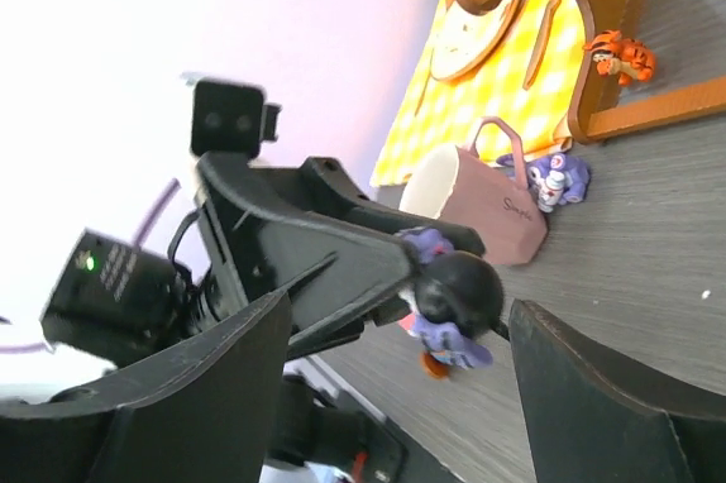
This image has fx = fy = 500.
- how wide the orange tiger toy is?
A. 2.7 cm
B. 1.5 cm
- A
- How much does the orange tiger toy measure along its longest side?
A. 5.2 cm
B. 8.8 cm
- A
